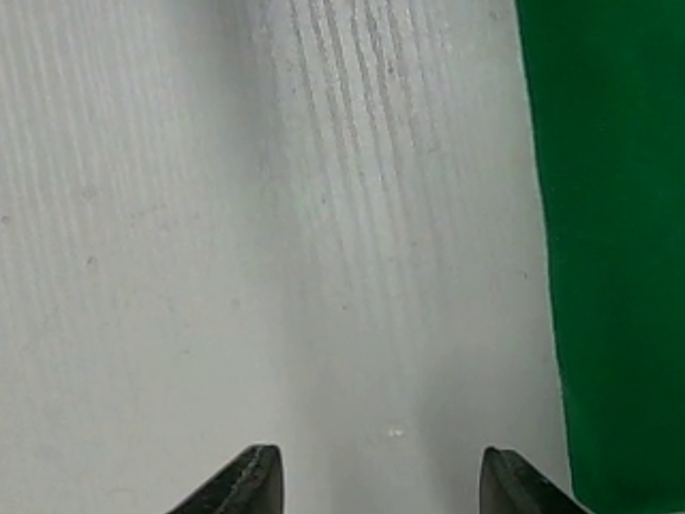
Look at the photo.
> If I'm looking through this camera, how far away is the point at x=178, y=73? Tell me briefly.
20 cm or so.
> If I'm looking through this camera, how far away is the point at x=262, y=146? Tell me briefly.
19 cm or so.
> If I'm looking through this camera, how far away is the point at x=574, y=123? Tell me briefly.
17 cm or so.
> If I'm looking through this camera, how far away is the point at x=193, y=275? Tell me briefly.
20 cm or so.
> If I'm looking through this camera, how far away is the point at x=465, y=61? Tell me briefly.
18 cm or so.
